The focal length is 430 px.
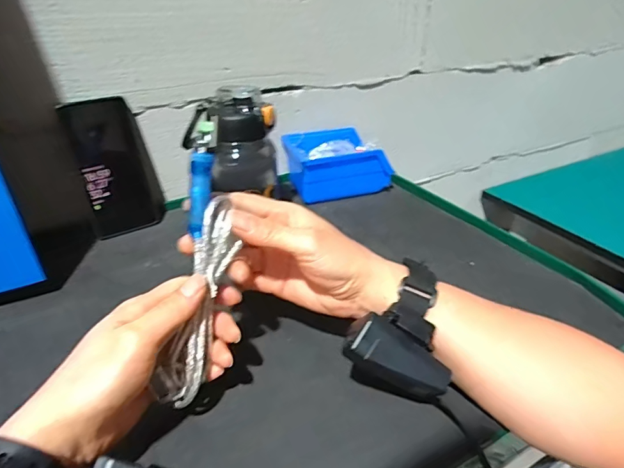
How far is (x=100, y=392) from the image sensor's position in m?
0.231

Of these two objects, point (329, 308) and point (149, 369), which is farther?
point (329, 308)

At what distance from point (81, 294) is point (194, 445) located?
0.236m

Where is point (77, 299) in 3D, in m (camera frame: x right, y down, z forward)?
(-0.241, 0.067, 0.443)

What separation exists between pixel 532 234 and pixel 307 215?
737mm

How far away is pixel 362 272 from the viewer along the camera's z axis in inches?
12.43

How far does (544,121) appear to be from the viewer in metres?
1.548

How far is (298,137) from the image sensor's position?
647 millimetres

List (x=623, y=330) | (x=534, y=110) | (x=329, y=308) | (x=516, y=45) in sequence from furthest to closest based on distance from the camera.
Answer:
(x=534, y=110)
(x=516, y=45)
(x=623, y=330)
(x=329, y=308)

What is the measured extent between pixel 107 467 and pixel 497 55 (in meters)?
1.201

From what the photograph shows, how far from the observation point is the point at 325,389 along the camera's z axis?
34.5cm

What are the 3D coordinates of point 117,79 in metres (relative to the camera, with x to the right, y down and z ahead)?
(-0.229, -0.182, 0.507)

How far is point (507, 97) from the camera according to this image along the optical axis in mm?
1569

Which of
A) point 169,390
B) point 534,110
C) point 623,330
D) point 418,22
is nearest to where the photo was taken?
point 169,390

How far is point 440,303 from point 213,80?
422mm

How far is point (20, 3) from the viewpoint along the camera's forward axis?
437mm

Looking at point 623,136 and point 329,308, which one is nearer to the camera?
point 329,308

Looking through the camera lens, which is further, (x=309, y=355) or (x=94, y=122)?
(x=94, y=122)

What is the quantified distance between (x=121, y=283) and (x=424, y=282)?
33.0 cm

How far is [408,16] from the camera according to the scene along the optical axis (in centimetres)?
67.4

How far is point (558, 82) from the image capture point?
145.4cm

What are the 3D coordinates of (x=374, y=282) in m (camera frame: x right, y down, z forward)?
(0.046, 0.036, 0.318)

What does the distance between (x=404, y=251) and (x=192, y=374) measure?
304 mm
